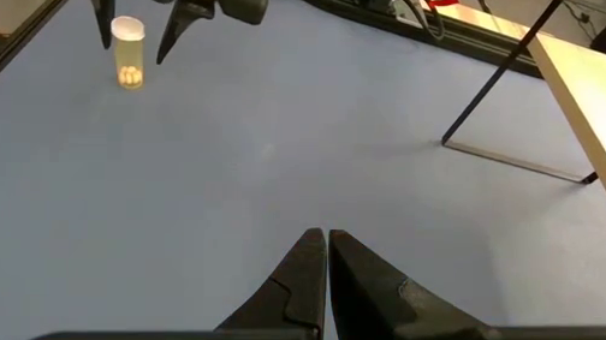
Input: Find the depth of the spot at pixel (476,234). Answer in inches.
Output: 14.8
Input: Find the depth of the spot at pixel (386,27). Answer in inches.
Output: 23.0
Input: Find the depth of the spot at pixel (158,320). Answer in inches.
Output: 9.8
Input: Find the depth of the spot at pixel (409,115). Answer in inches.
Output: 18.5
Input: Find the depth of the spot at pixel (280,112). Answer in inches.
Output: 16.2
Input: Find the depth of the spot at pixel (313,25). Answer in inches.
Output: 21.3
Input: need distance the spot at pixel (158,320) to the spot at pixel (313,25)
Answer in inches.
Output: 16.9
